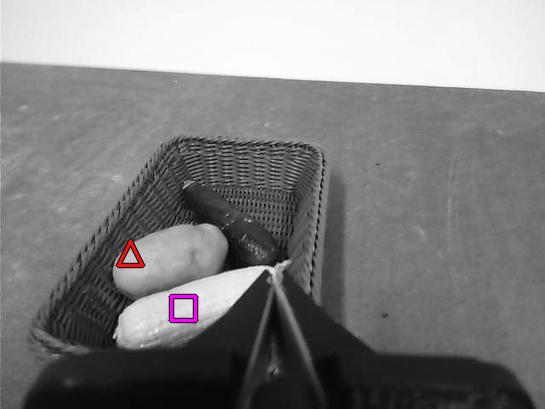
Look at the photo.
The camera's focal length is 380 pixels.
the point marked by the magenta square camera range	278 millimeters
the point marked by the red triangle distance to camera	297 millimeters
